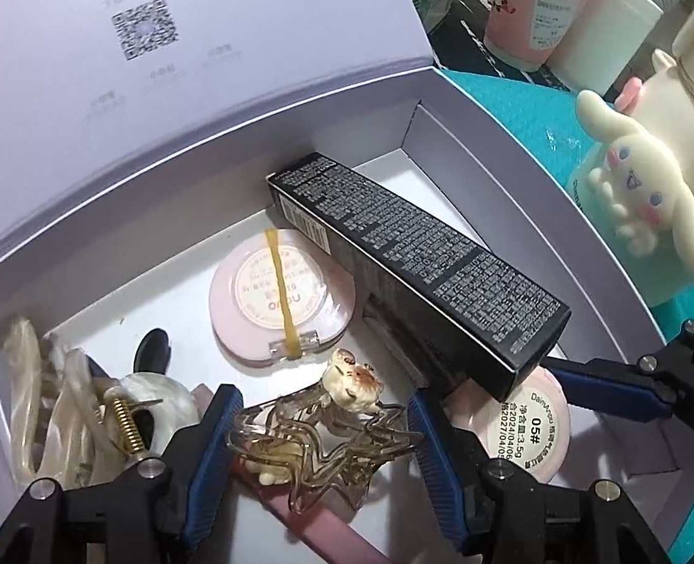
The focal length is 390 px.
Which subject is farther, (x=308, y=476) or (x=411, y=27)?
(x=411, y=27)

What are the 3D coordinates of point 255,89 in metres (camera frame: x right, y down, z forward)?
(-0.030, -0.065, 0.115)

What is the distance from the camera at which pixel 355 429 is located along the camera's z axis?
0.324 ft

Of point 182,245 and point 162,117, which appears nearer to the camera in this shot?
point 162,117

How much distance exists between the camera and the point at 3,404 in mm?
89

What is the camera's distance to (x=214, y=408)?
0.10 m

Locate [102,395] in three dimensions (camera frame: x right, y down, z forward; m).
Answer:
(-0.069, 0.032, 0.090)

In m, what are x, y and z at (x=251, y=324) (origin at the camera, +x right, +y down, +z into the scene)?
(-0.034, 0.015, 0.135)

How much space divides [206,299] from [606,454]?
20.2cm

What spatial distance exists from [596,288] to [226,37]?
0.17 m

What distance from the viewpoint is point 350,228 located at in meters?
0.12

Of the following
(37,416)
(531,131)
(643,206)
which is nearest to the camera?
(37,416)

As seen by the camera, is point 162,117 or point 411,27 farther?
point 411,27

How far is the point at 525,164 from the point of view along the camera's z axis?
138 millimetres

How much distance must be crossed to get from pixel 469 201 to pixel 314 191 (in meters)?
0.08

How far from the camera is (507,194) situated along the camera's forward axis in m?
0.15

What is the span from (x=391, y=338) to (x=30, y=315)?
0.461ft

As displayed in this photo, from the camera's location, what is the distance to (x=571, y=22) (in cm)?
22.2

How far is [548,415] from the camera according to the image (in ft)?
0.36

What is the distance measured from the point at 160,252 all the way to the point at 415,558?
15.8 centimetres

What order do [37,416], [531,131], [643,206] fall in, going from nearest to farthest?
[37,416] < [643,206] < [531,131]

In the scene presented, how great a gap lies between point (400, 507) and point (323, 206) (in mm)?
113

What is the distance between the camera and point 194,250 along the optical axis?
15.4cm
